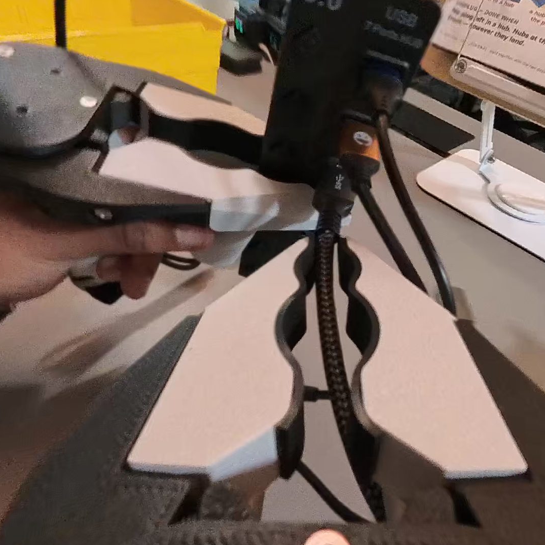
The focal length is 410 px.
Measured from the camera, the spot at (46, 202) is 15.4 cm away.
Measured from the camera, the spot at (16, 287) is 19.9 cm away.
Measured from the camera, the spot at (456, 371) is 7.6 cm away.
